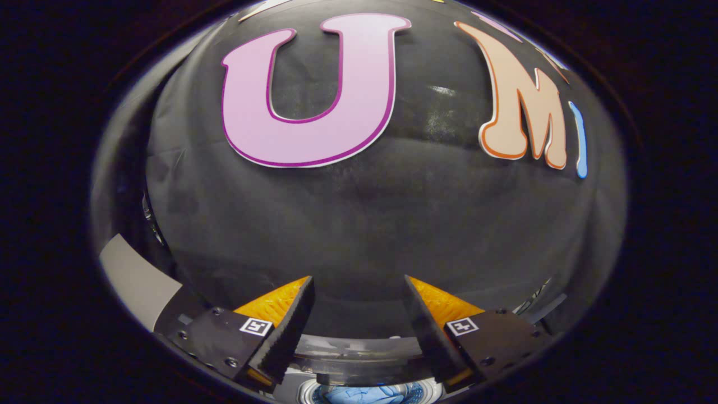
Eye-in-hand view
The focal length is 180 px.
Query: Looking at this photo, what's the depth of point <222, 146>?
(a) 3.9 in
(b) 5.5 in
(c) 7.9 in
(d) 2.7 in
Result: c
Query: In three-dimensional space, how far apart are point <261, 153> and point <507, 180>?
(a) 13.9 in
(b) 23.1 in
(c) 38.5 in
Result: a
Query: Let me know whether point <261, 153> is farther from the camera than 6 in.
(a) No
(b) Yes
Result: b
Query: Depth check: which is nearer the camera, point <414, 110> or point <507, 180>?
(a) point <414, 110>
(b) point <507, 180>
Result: a
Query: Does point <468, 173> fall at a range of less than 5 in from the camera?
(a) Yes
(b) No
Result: b
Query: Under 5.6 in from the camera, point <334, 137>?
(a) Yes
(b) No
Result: b
